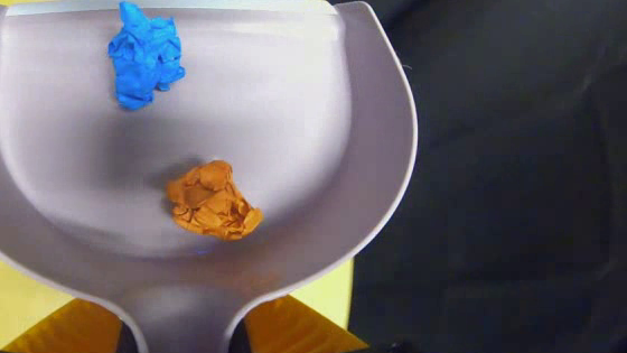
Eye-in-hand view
[request] Depth difference? the pale lilac dustpan seen at (314, 98) vs. the blue paper wad seen at (146, 53). Measure in centimeters. Round it. Answer in JSON.
[reply] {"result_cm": 4}
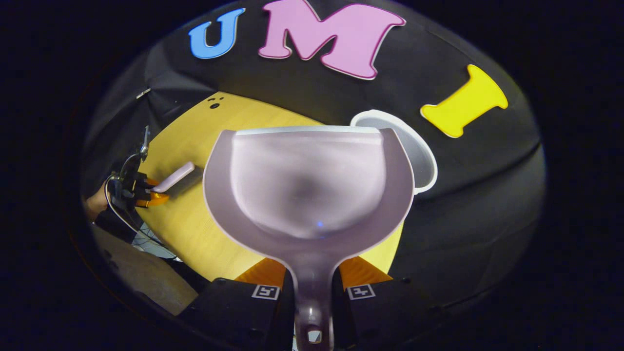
[request] Depth difference? the table seen at (194, 131) vs. the pale lilac dustpan seen at (307, 185). Measure in centimeters. Round it. Answer in JSON.
[reply] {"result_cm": 30}
